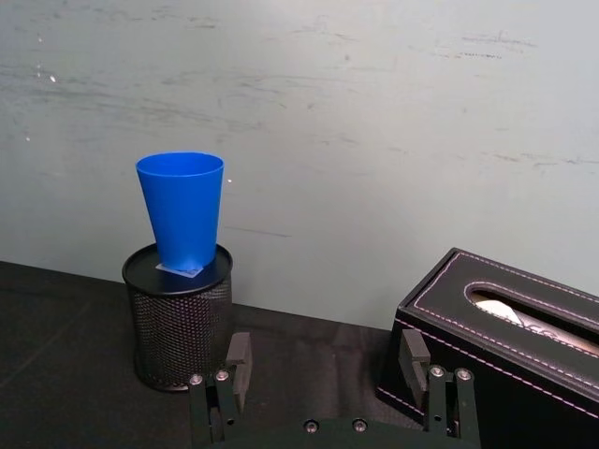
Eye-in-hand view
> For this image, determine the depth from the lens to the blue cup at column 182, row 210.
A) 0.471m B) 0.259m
B
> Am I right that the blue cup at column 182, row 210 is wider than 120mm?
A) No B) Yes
A
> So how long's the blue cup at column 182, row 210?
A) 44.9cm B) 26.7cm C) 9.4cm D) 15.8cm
C
